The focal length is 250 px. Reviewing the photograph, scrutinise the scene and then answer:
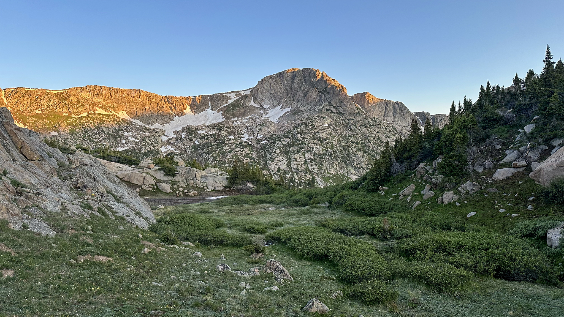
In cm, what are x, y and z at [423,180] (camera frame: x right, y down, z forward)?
(1962, 306, 3519)

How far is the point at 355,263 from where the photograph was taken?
15805 millimetres

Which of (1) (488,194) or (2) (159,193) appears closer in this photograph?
(1) (488,194)

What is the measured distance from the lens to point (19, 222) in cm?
1387

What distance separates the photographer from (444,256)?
16.0 meters

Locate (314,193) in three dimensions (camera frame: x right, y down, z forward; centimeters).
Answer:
(722, 776, 5584)

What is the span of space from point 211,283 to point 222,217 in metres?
27.6

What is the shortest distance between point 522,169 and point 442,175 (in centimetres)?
767

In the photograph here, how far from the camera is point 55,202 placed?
18000mm

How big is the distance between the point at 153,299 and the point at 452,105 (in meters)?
69.2

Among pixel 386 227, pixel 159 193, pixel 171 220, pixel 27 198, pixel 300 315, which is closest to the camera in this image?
pixel 300 315

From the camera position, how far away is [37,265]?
425 inches

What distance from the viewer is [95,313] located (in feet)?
27.4

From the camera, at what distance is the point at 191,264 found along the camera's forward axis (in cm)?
1545

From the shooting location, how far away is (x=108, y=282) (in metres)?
10.8

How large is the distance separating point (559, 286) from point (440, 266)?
5047 millimetres

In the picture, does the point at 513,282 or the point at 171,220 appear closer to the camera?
the point at 513,282

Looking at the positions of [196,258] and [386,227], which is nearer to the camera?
[196,258]

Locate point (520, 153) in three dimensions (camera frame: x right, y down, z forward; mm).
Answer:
(24939, -561, 26578)

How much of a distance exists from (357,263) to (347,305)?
4.78 metres

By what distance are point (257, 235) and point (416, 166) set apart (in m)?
28.5

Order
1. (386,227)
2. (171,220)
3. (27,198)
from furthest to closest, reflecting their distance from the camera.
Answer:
(171,220)
(386,227)
(27,198)

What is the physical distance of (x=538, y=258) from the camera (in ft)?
45.9
